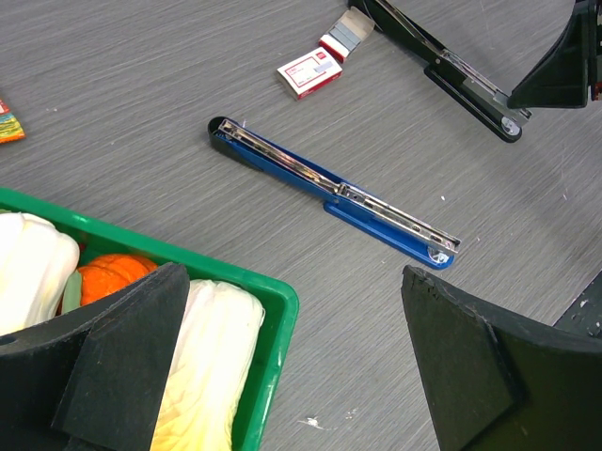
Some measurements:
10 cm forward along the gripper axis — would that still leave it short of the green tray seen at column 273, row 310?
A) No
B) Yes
A) No
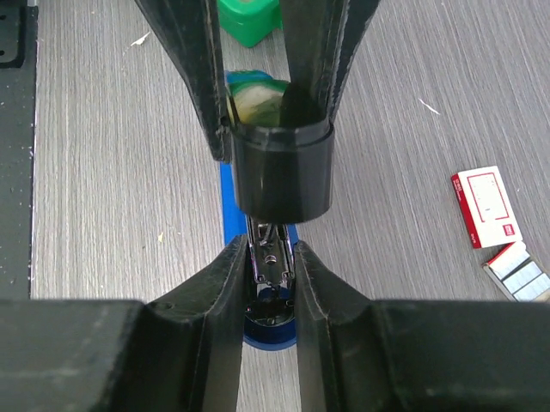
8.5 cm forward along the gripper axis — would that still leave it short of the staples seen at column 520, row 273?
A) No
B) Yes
A) No
